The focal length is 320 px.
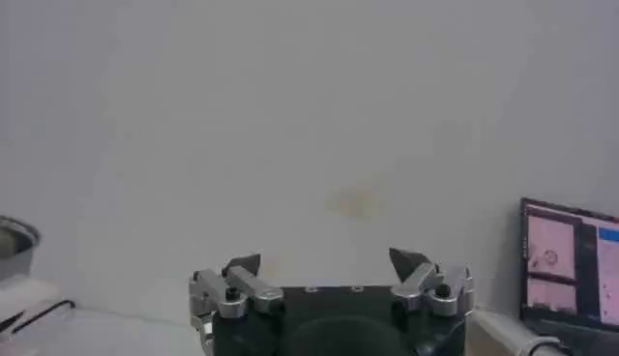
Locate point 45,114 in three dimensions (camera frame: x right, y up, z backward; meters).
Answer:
(-0.517, 0.132, -0.605)

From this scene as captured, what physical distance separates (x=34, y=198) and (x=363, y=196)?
650 millimetres

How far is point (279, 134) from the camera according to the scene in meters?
0.62

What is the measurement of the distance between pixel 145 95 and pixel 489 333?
2.562 feet

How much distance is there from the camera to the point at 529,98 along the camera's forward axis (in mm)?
645

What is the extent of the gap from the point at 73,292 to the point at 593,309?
103.3 centimetres

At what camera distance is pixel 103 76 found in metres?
0.60

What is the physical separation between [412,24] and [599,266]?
621 millimetres

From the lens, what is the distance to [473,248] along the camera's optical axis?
2.161 ft

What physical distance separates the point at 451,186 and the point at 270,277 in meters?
0.41

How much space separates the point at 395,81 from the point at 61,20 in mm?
651

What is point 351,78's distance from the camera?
24.42 inches

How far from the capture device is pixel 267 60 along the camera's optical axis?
0.61 meters

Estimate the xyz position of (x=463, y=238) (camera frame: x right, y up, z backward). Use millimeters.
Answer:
(318, -117, -656)

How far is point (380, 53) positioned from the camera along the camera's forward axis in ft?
2.03

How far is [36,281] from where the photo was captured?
12.46 inches

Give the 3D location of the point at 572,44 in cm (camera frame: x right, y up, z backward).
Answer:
(53.5, 28.2, -64.0)

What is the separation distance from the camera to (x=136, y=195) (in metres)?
0.62
